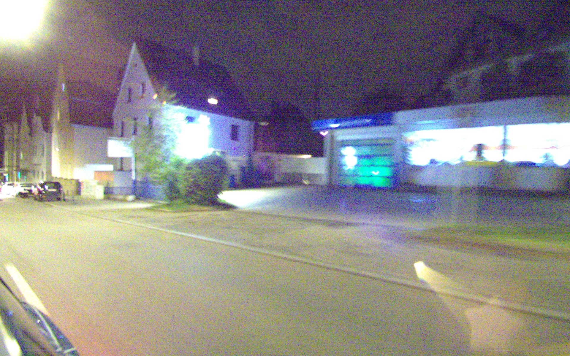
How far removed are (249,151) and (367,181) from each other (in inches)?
546

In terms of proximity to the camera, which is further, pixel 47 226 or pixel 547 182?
pixel 547 182

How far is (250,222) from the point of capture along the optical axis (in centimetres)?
983

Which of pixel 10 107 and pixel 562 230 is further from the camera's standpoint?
pixel 10 107

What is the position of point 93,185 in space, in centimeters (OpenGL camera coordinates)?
(-1553, -68, -2464)

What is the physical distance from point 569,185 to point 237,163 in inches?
663

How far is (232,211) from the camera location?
42.3 feet

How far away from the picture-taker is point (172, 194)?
14749 millimetres

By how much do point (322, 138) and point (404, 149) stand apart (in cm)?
2714

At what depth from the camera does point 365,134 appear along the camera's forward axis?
1919cm

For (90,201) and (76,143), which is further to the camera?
(76,143)

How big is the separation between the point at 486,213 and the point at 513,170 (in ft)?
21.2

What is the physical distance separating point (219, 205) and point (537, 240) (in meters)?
11.2

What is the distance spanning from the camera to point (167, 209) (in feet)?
45.2

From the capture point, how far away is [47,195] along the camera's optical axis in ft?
74.1

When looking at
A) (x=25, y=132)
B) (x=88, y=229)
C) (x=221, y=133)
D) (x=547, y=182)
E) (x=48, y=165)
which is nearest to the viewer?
(x=88, y=229)

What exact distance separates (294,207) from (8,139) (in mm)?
69365

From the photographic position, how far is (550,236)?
601 cm

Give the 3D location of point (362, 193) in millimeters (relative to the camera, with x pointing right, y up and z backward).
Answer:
(4355, -872, -15787)

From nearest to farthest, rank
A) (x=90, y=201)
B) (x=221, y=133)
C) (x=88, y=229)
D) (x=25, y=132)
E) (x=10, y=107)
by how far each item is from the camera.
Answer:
(x=88, y=229) < (x=90, y=201) < (x=221, y=133) < (x=25, y=132) < (x=10, y=107)

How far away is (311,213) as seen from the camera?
38.1ft

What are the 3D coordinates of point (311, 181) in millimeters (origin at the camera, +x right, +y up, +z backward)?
(2284, -288, -21711)

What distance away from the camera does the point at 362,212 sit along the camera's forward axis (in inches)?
439
